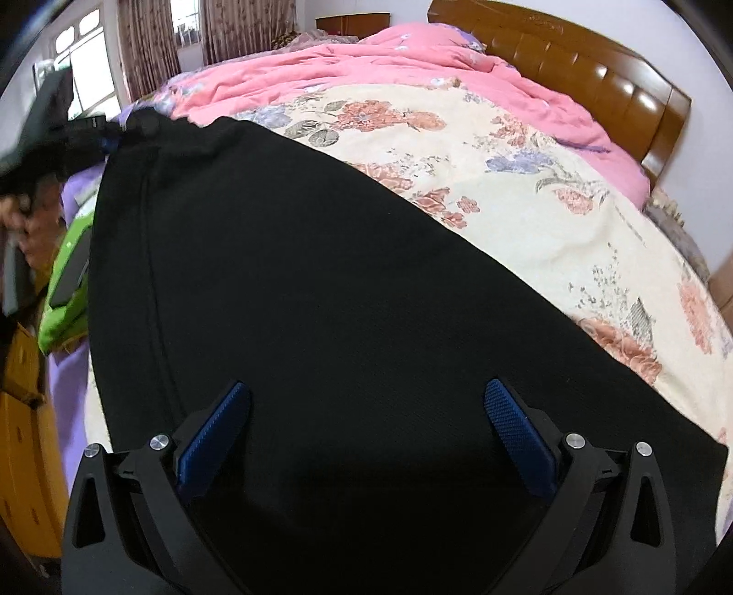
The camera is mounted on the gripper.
depth reading for the black pants near (321, 298)	12 centimetres
which nearer the surface at (312, 201) or the surface at (467, 347)	the surface at (467, 347)
depth at the surface at (407, 401)	10 centimetres
line length the surface at (170, 99) to the surface at (464, 166)	73 centimetres
distance the surface at (407, 401) to the black pants near (321, 298)	6 centimetres
the surface at (170, 99) distance from viewpoint	43 centimetres
more remote of the surface at (476, 319) and the surface at (464, 166)	the surface at (464, 166)
